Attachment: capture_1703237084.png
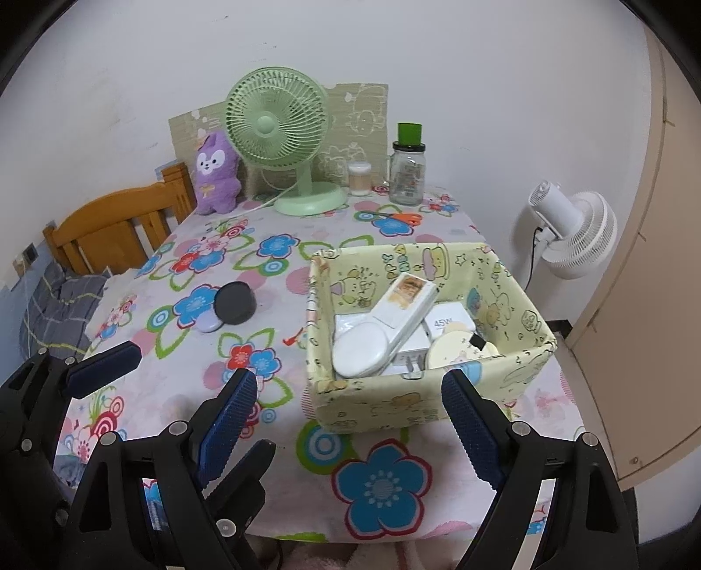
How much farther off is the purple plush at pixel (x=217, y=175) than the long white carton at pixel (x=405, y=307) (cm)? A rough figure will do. 30
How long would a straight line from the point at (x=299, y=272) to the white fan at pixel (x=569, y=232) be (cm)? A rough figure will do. 70
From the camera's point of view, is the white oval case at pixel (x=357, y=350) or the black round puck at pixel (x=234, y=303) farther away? black round puck
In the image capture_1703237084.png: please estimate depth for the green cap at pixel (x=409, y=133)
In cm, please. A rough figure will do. 47
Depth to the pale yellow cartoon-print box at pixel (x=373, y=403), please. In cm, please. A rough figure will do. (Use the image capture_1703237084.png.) 17
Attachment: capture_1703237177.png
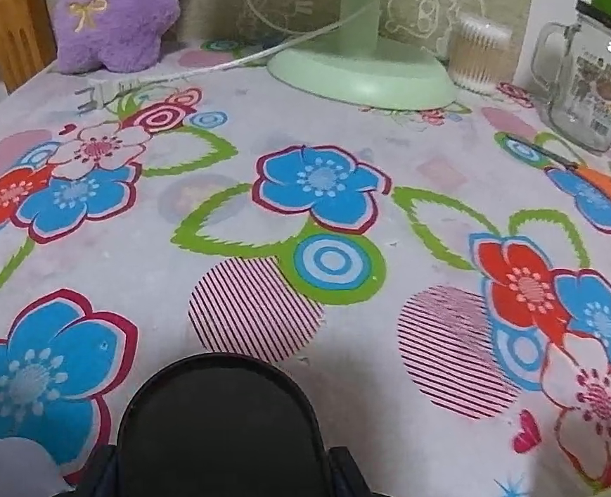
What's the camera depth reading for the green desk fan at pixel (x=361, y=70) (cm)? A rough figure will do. 34
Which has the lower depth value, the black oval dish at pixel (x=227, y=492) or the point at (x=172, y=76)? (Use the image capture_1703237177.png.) black oval dish at pixel (x=227, y=492)
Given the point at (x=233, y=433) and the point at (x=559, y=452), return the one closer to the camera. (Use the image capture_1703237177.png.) point at (x=233, y=433)
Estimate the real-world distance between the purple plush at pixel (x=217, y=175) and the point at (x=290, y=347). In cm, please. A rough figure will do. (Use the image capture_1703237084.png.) 50
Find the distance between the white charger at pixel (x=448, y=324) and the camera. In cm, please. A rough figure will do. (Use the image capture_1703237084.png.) 27
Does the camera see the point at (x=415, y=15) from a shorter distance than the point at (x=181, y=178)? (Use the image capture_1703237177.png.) No.
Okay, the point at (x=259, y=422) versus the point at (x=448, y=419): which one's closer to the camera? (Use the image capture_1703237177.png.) point at (x=259, y=422)
